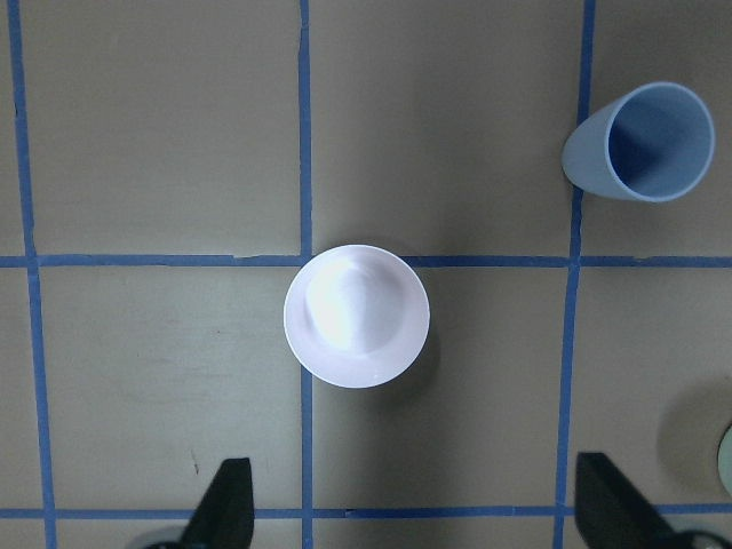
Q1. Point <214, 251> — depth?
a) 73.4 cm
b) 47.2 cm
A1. b

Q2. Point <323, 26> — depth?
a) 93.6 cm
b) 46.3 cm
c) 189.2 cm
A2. b

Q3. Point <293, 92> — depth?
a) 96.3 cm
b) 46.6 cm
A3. b

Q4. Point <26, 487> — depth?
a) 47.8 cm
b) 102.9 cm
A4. a

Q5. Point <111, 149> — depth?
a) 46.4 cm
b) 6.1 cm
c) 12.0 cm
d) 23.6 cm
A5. a

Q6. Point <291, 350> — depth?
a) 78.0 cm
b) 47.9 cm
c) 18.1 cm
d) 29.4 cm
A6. b

